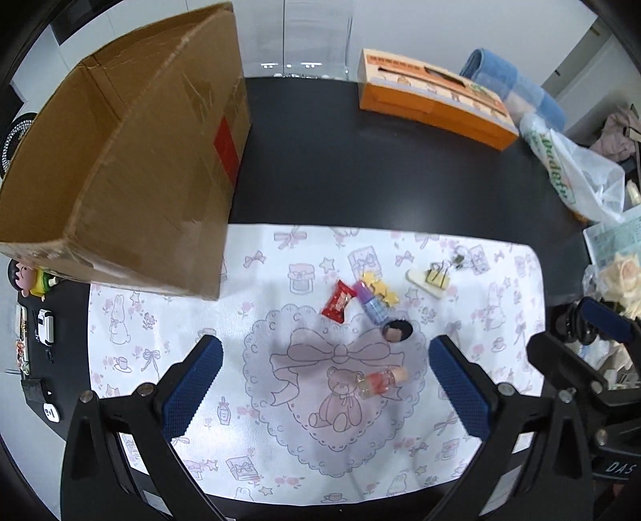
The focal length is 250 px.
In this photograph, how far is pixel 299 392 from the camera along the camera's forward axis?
268 millimetres

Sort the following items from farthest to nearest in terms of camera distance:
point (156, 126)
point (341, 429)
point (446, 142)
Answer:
point (446, 142) > point (341, 429) > point (156, 126)

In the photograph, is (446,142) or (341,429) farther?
(446,142)

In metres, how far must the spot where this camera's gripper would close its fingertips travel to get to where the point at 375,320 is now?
0.17

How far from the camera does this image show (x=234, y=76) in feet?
0.70

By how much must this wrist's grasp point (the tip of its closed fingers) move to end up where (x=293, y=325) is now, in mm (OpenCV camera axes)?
(-39, 37, 155)

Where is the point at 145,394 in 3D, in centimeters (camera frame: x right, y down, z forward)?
(-6.4, 4.6, 6.1)

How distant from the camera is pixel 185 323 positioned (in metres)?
0.27

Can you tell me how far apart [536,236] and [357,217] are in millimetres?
392

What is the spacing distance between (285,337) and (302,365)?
0.04m

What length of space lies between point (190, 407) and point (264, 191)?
0.29 m

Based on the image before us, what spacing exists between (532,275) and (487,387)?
434mm

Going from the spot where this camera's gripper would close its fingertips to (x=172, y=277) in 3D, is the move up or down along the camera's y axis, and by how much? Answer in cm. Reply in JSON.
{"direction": "up", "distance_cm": 2.5}

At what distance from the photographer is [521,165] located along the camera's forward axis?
1.351 ft

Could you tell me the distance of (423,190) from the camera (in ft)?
1.15

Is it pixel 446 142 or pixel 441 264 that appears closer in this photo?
pixel 441 264

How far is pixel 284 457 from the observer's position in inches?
9.58

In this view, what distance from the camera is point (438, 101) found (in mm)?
328

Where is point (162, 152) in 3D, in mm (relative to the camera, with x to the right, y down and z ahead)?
(-110, -76, 126)

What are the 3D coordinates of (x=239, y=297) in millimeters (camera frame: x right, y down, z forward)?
(-105, 40, 286)

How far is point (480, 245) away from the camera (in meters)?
0.34

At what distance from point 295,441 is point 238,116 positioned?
1.390ft

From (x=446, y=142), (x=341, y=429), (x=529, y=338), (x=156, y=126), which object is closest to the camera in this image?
(x=156, y=126)

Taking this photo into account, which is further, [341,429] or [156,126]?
[341,429]

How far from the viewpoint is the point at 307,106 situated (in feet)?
1.21

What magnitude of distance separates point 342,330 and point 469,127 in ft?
1.46

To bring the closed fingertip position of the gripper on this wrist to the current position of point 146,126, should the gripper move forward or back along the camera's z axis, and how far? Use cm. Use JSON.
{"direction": "back", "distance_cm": 3.1}
